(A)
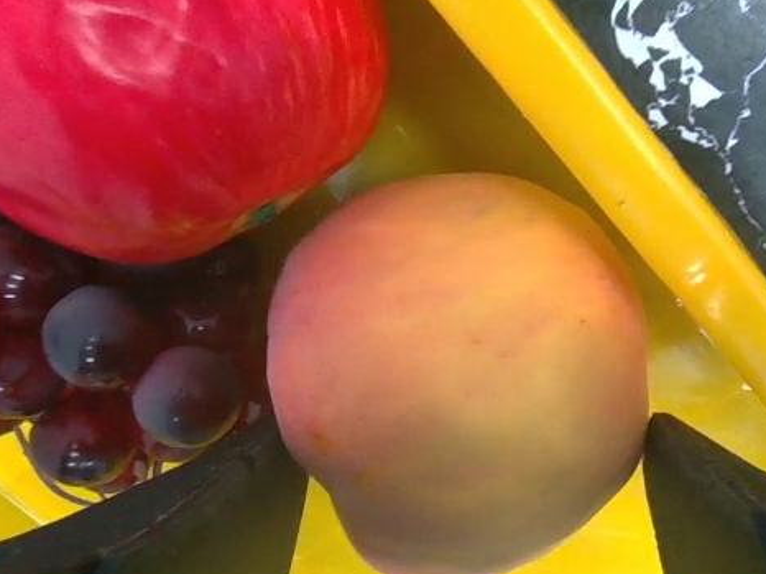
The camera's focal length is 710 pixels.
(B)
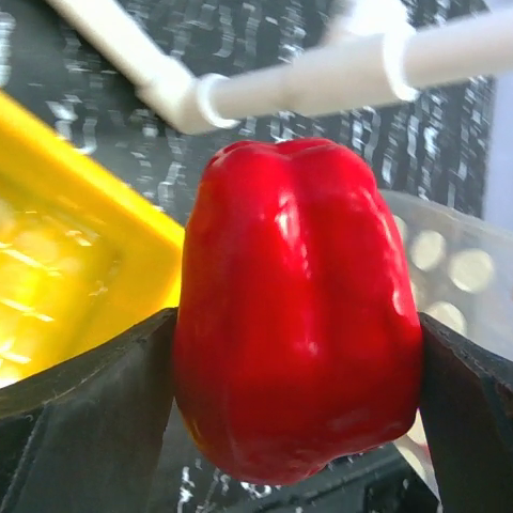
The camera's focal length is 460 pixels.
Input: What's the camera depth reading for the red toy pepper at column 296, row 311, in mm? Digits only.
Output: 108
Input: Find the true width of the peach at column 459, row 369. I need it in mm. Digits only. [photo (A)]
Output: 66
